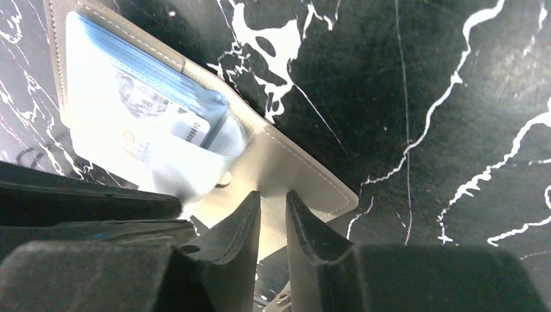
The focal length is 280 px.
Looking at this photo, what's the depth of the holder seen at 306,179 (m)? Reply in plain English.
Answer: The holder seen at 306,179 appears at a camera distance of 0.140 m.
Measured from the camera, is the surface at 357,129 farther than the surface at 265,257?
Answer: no
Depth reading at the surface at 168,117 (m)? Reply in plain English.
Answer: The range from the camera to the surface at 168,117 is 0.123 m.
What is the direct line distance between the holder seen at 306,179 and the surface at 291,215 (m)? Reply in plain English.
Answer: The direct distance between the holder seen at 306,179 and the surface at 291,215 works out to 0.034 m.
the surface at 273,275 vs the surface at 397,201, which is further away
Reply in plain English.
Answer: Between the surface at 273,275 and the surface at 397,201, the greater distance from the camera belongs to the surface at 273,275.
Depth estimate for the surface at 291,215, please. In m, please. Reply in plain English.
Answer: The distance between the lens and the surface at 291,215 is 0.109 m.
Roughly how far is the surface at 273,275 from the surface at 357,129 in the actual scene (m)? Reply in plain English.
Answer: The segment joining the surface at 273,275 and the surface at 357,129 has a length of 0.159 m.
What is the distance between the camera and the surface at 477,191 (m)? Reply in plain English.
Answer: The surface at 477,191 lies at roughly 0.106 m from the camera.
